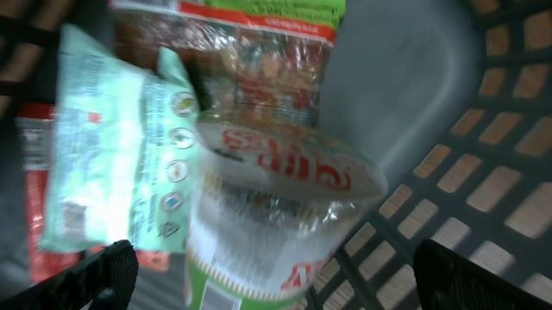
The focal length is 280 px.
[request] State the distance between the gripper fingertips and the green packet located at (122, 179). Answer in cm. Leave out the unit.
[reply] 9.7
[request] State the distance between the gripper fingertips and the red packet located at (48, 263). Answer in cm. Leave out the unit.
[reply] 19.1
